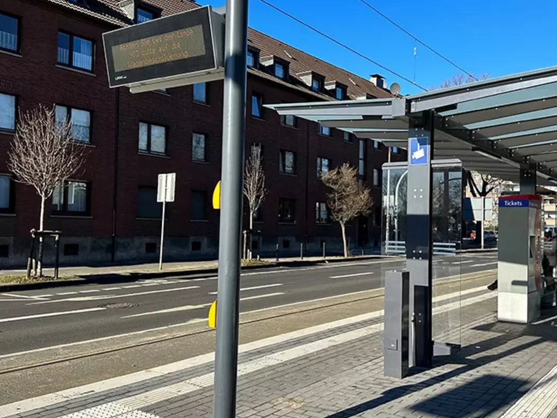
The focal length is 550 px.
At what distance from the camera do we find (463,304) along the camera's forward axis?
1120cm

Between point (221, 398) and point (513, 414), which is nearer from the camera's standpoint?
point (221, 398)

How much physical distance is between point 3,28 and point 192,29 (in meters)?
20.3

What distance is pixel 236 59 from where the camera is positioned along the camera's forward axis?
10.8ft

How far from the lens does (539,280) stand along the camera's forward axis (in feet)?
30.5

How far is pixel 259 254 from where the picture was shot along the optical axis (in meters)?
29.4

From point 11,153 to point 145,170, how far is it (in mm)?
6147

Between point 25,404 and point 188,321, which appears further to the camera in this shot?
point 188,321

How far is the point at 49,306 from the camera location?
38.2 ft

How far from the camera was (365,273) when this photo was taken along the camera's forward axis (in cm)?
2047

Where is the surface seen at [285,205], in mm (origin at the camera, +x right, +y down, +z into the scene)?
(418, -211, 34015)

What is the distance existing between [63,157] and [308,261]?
42.6ft

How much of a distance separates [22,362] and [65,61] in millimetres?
18433

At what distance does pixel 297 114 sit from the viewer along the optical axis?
21.2ft

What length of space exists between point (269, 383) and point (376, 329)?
3219 millimetres

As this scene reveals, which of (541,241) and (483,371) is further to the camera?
(541,241)

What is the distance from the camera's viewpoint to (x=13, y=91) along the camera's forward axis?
2057cm

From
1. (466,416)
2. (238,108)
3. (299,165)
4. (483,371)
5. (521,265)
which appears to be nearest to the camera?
(238,108)

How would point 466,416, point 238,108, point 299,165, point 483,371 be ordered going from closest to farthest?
point 238,108
point 466,416
point 483,371
point 299,165

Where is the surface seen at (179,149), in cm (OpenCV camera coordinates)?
(-481, -289, 2702)

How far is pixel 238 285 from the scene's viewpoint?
3.38 metres

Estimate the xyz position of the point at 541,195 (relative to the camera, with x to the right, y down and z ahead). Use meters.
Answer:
(4.60, -0.23, 9.44)

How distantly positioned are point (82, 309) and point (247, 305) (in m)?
3.27
